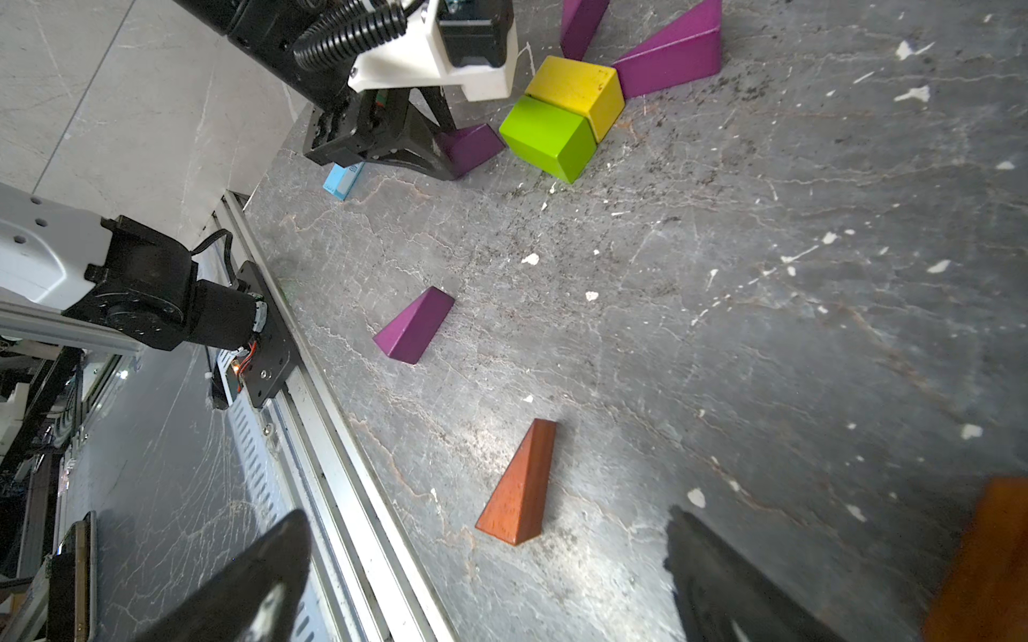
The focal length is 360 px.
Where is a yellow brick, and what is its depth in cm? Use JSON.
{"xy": [575, 91], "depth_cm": 23.4}
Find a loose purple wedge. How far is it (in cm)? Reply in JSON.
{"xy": [413, 325], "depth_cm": 25.9}
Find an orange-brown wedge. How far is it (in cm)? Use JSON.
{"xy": [523, 484], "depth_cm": 18.4}
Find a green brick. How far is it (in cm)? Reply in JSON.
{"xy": [548, 135], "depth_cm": 23.6}
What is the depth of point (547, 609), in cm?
19.0
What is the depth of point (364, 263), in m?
0.35
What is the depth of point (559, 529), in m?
0.20
